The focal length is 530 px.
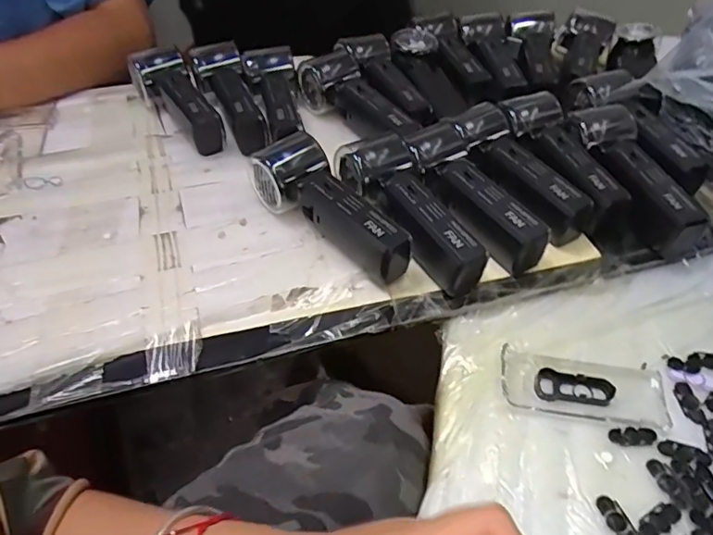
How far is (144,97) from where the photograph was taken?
0.592 meters

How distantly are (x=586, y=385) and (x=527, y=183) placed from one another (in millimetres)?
177

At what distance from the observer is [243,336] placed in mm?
390

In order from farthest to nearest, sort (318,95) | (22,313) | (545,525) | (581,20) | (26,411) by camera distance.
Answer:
(581,20) → (318,95) → (22,313) → (26,411) → (545,525)

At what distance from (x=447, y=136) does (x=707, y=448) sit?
31.1cm

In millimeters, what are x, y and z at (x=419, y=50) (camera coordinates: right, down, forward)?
(74, -257, 626)

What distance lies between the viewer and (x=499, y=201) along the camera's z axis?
42.2 centimetres

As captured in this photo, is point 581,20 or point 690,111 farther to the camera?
point 581,20

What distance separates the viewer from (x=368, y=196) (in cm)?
44.3

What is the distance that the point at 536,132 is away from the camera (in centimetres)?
50.8

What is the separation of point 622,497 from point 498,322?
0.138 metres

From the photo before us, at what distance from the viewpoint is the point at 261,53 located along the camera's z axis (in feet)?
1.883

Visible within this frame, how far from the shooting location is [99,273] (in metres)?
0.424

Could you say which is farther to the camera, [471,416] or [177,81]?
[177,81]

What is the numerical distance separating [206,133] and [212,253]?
0.153 m

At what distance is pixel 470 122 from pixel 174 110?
31.0 cm

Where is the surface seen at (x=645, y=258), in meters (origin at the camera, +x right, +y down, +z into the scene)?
(0.243, -0.007, 0.444)

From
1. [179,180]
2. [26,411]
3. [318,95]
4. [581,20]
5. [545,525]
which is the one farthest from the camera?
[581,20]

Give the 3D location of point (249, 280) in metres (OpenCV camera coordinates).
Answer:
(-0.084, 0.010, 0.414)

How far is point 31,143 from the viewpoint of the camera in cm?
54.4

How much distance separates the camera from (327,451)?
1.137 feet

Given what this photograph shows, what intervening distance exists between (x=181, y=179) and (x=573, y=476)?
409 mm

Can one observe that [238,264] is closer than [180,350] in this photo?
No
